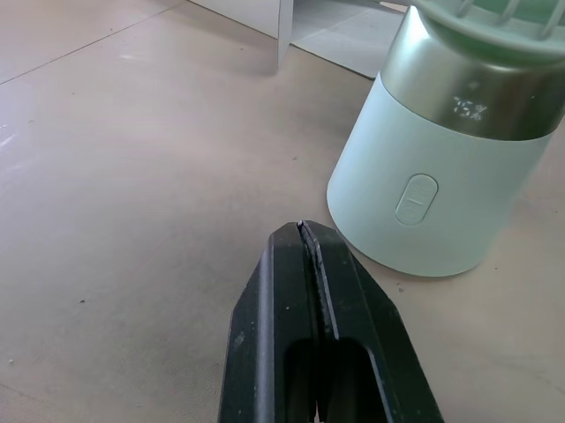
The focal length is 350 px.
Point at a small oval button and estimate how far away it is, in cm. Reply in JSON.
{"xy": [417, 198], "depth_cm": 13.4}
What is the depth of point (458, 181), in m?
0.127
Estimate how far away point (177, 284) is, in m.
0.133
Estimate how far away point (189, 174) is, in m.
0.182
